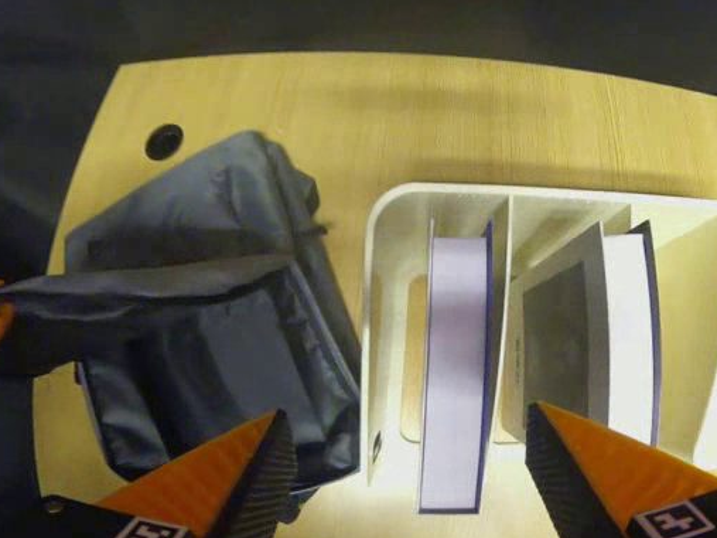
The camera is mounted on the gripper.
### Tell me how far into the scene the point at (125, 365) sits, measured from the camera. In centimetres, please.
approx. 45.7 cm

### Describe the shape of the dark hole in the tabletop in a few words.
Round, like a circle

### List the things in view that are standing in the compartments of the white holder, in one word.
Books

### Out of the point at (465, 432) and the point at (644, 458), which one is the farther away?
the point at (465, 432)

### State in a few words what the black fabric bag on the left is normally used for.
Carrying belongings

### In terms of depth, which comes first from the camera: the book @ (457, 368) or the point at (163, 442)?
the book @ (457, 368)

